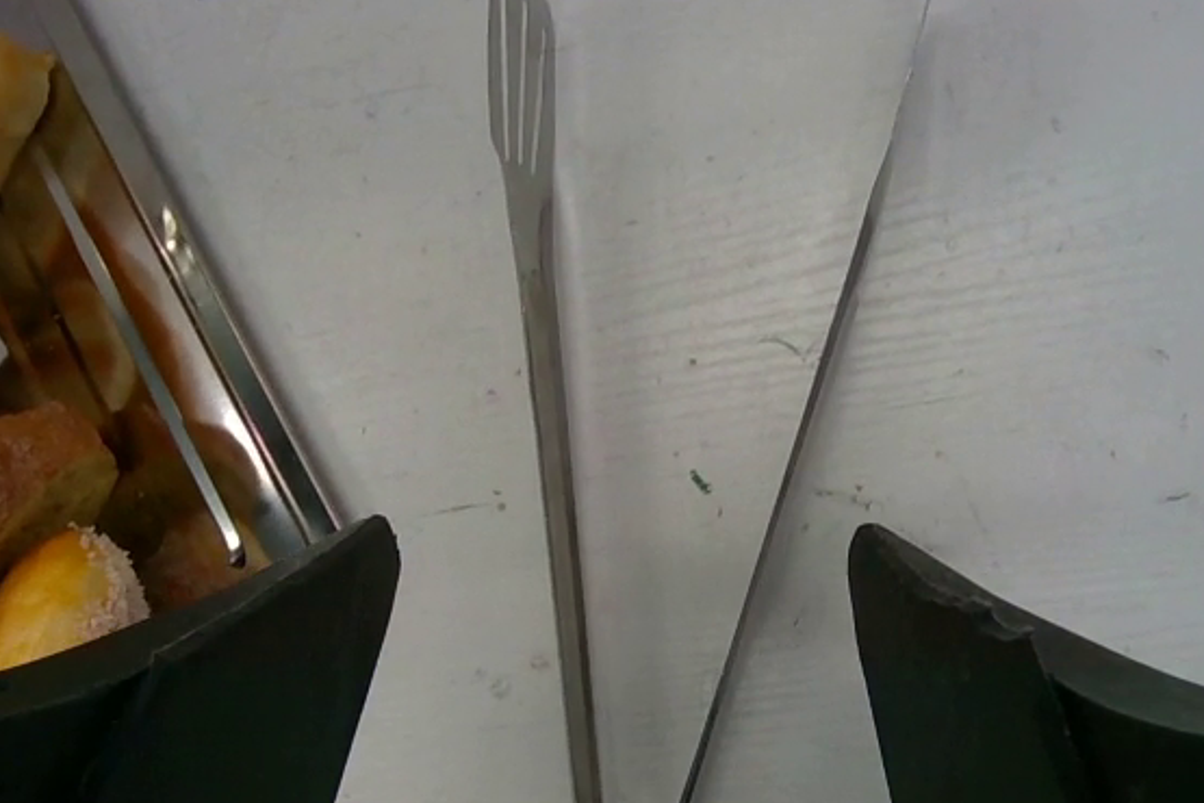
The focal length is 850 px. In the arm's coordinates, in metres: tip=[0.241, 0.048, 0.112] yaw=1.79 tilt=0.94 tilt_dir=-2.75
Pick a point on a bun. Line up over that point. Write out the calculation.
Bun: at (74, 589)
Spot straight below the gripper: (714, 517)
Offset right in the picture: about -0.180 m
Offset up in the picture: about -0.021 m
Picture right, in the arm's axes = (cos(yaw), sin(yaw)) = (cos(1.79), sin(1.79)) = (-0.217, 0.976)
Picture up, in the arm's axes = (-sin(yaw), cos(yaw)) = (-0.976, -0.217)
Move = offset right * picture right + offset up * picture up = -0.180 * (-0.217, 0.976) + (-0.021) * (-0.976, -0.217) = (0.060, -0.171) m
New position = tip + move = (0.241, 0.048) + (0.060, -0.171) = (0.301, -0.123) m
Length of the move = sqrt(0.060^2 + (-0.171)^2) = 0.181 m
Already lined up (within 0.02 m)? 0.181 >= 0.02, so no
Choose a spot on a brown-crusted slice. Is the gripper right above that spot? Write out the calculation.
Brown-crusted slice: at (35, 467)
Spot straight below the gripper: (714, 517)
Offset right in the picture: about -0.194 m
Offset up in the picture: about 0.013 m
Picture right, in the arm's axes = (cos(yaw), sin(yaw)) = (cos(1.79), sin(1.79)) = (-0.217, 0.976)
Picture up, in the arm's axes = (-sin(yaw), cos(yaw)) = (-0.976, -0.217)
Move = offset right * picture right + offset up * picture up = -0.194 * (-0.217, 0.976) + 0.013 * (-0.976, -0.217) = (0.029, -0.192) m
New position = tip + move = (0.241, 0.048) + (0.029, -0.192) = (0.270, -0.144) m
Length of the move = sqrt(0.029^2 + (-0.192)^2) = 0.194 m
Lined up (within 0.02 m)? 0.194 >= 0.02, so no
